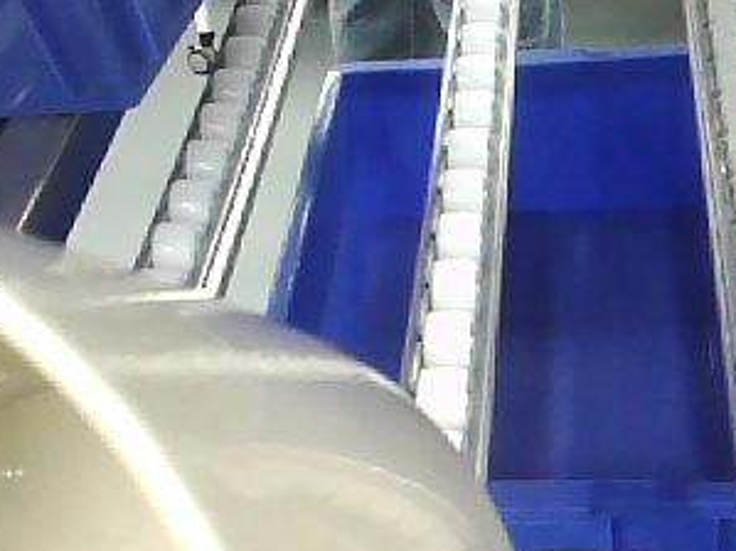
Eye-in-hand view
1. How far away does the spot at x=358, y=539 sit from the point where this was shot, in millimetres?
91 millimetres.
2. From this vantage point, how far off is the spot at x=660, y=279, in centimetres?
103.8 centimetres.
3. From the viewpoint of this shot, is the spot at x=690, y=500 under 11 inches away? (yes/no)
No.
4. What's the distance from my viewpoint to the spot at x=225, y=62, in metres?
0.756 metres.
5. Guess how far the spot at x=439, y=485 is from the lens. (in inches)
4.5 inches.
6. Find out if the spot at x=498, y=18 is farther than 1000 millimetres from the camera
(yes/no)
No.
